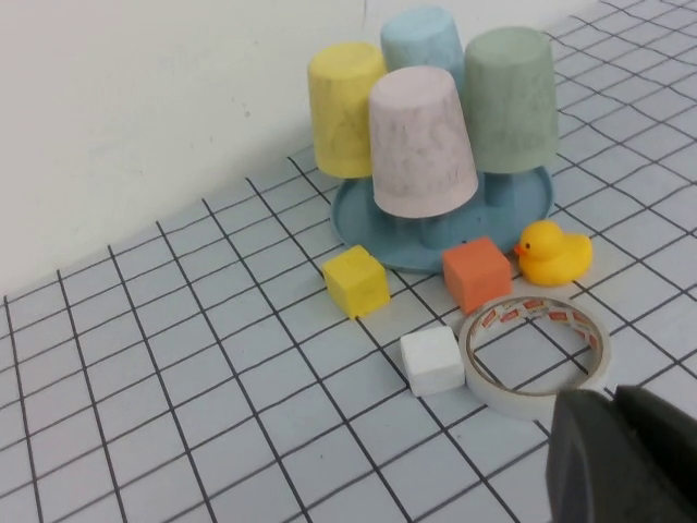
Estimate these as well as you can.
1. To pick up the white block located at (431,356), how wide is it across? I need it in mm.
About 35 mm
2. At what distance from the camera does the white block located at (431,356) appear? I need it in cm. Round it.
About 42 cm
